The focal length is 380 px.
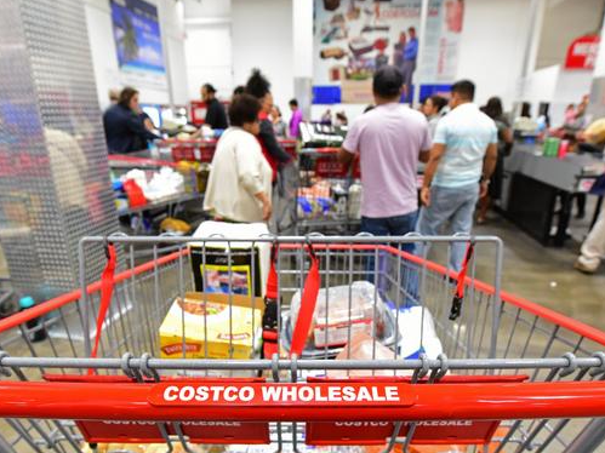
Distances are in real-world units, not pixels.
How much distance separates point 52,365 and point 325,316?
965 mm

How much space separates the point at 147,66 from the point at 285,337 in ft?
35.5

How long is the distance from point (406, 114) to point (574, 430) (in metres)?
1.96

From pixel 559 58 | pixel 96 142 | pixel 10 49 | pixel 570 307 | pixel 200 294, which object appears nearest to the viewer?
pixel 200 294

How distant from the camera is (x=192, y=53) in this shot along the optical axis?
11.7 meters

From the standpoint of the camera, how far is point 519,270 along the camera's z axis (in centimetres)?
392

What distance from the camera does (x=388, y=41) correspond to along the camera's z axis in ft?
30.5

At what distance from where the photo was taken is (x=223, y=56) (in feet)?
37.7

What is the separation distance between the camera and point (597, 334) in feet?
2.90

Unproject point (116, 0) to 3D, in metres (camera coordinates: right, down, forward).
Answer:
(-4.35, -5.28, 8.73)

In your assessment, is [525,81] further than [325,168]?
Yes

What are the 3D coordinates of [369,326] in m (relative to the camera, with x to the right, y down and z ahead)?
(0.25, 0.38, 1.42)

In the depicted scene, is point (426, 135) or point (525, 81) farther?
point (525, 81)

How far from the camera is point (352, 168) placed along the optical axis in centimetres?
299

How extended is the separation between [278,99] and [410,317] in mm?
9902

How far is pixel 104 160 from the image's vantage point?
108 inches

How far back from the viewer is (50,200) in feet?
7.70

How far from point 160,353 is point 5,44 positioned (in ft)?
6.77

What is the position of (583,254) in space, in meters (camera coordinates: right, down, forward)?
(2.86, 0.29, 3.89)

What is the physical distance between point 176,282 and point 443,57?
9.81 m

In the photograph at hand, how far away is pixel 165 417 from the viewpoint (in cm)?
55

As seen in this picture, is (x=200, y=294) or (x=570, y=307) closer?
(x=200, y=294)

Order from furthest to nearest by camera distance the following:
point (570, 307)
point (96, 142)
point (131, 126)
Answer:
point (131, 126), point (570, 307), point (96, 142)
